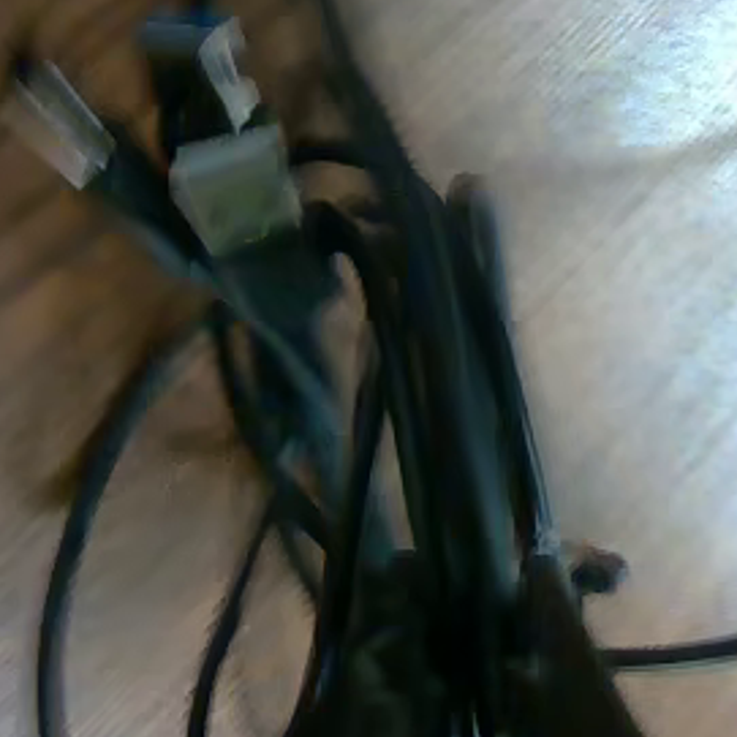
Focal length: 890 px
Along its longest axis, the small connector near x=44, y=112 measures 1.9cm.
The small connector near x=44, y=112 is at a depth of 13.3cm.
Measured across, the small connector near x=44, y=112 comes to 1.1cm.
